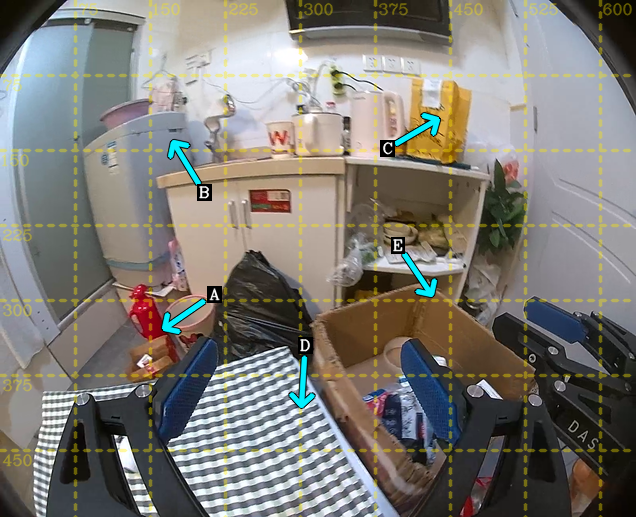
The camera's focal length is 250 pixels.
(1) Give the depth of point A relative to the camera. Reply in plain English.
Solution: The range from the camera to point A is 39.7 inches.
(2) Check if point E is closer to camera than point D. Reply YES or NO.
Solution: NO
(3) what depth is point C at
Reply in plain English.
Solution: Relative to the camera, point C sits at a depth of 24.3 inches.
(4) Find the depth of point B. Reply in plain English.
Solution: Point B is at a depth of 35.8 inches.
